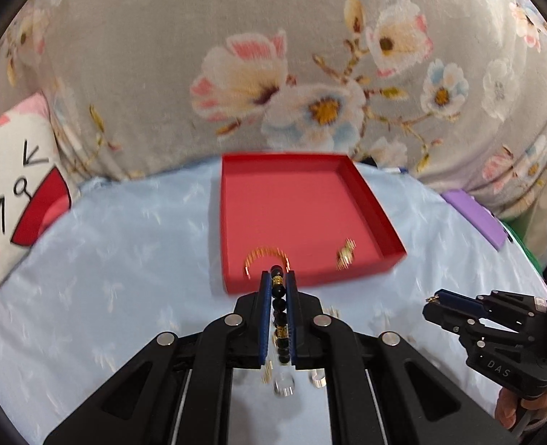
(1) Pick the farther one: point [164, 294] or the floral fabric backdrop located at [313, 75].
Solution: the floral fabric backdrop located at [313, 75]
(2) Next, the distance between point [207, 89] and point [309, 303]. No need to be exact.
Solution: 0.39 meters
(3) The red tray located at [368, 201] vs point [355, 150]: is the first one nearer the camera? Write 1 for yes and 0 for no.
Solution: 1
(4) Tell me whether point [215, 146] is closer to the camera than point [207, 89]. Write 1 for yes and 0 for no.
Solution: 0
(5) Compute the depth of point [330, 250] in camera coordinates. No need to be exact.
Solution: 0.32 meters
